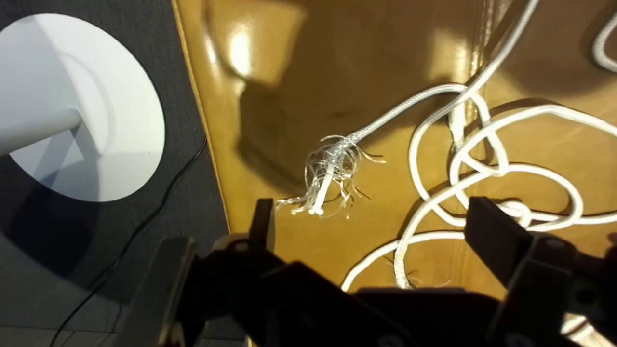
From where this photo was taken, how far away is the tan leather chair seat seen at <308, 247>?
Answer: The camera is 13.1 in from the tan leather chair seat seen at <308, 247>.
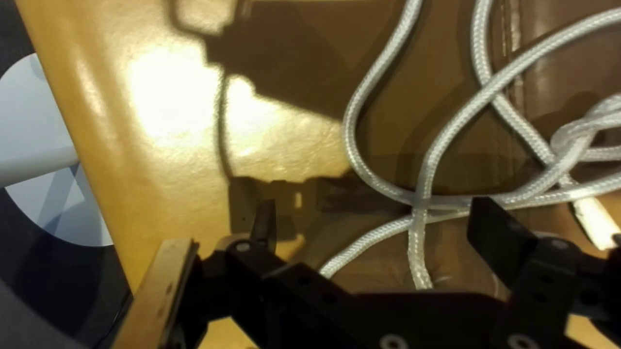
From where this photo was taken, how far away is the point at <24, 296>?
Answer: The camera is 49.4 in from the point at <24, 296>.
